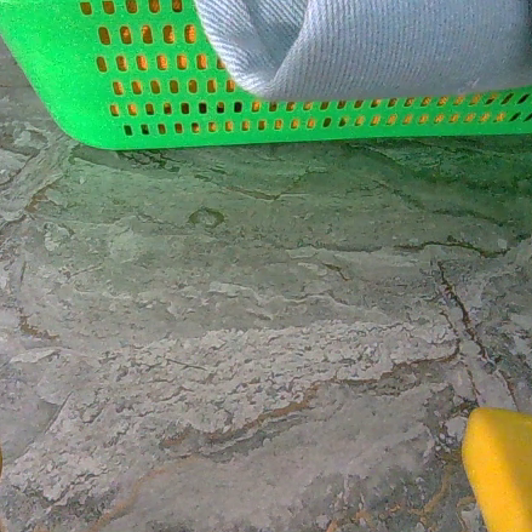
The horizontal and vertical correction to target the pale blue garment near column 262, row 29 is 0.008 metres to the right and 0.073 metres up.
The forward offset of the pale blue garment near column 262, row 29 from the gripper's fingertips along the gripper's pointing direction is 0.063 metres.
